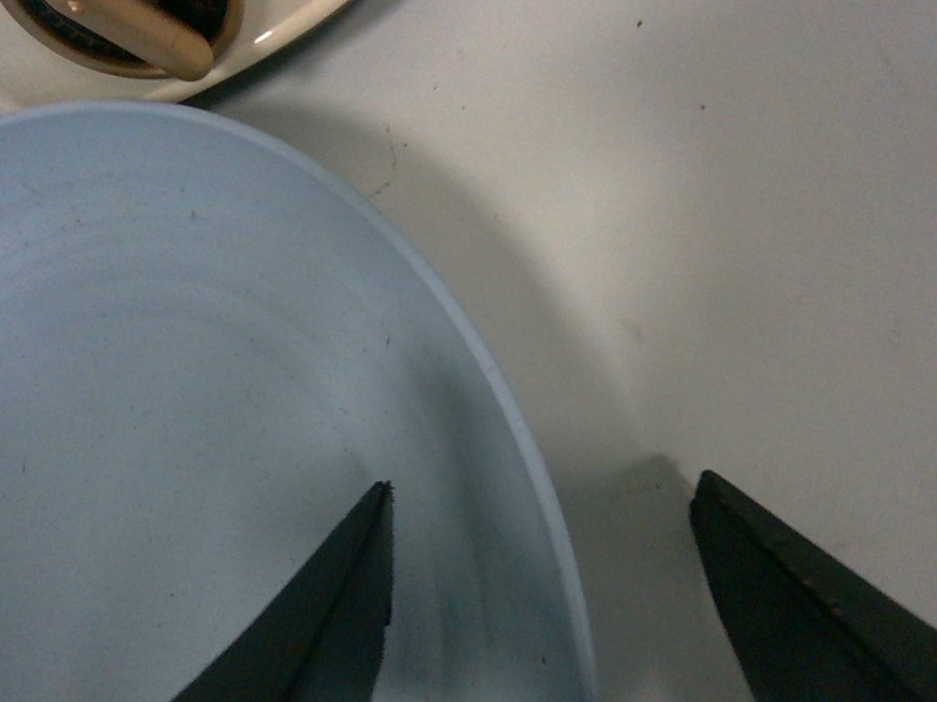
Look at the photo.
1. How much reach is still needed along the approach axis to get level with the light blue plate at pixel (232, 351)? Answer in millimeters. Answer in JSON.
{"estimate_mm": 35}
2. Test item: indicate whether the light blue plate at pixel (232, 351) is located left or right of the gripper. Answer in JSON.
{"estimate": "left"}
